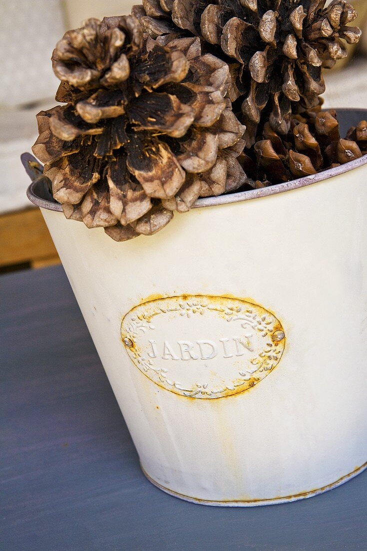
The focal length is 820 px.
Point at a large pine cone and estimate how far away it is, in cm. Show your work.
Location: (137, 127)
Opposite edges: (115, 17), (155, 232)
Apparent size = √((155 - 115)² + (232 - 17)²) = 219 px
True size ≈ 9.5 cm
Distance = focal length × true size / apparent size = 820 × 9.5 / 219 = 35.6 cm
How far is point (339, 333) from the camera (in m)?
0.407
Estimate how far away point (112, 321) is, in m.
0.412
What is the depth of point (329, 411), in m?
0.423
